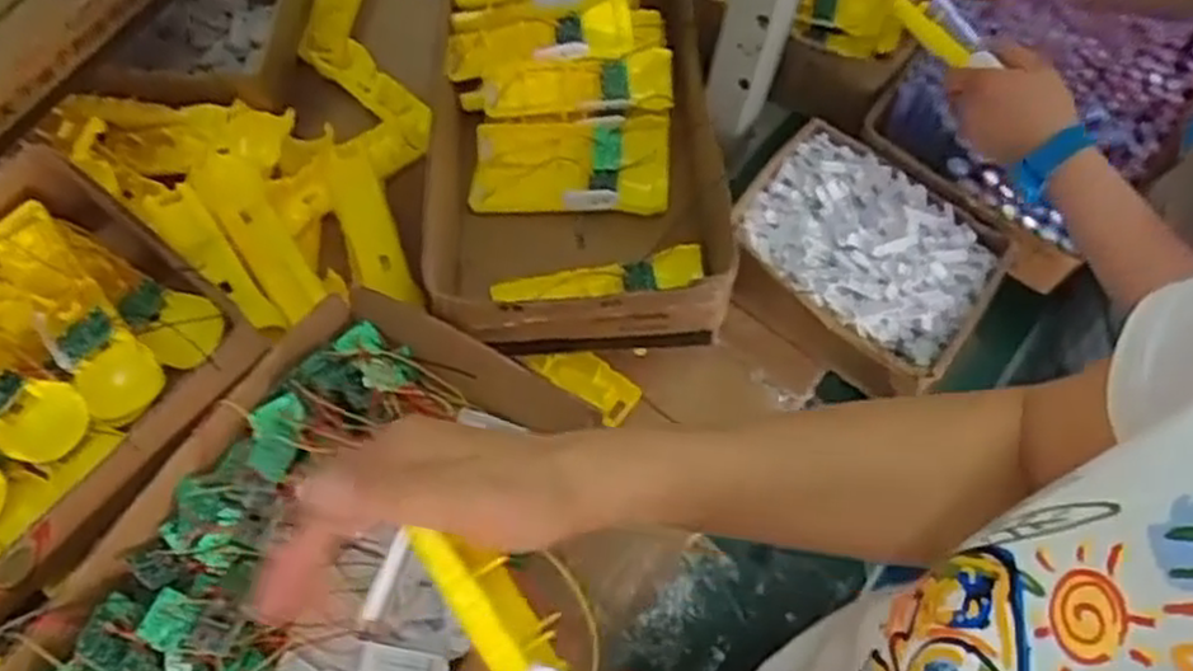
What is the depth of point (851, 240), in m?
0.726
